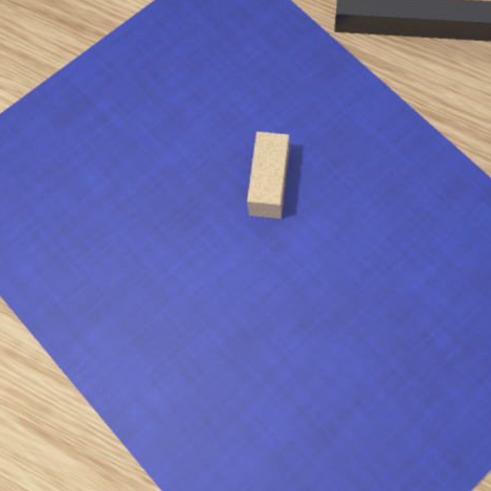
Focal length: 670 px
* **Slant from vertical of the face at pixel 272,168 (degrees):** 90
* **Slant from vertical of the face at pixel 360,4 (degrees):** 90
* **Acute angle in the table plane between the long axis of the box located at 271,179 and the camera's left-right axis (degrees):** 83
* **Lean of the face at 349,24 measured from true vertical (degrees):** 0
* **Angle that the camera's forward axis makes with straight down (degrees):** 20
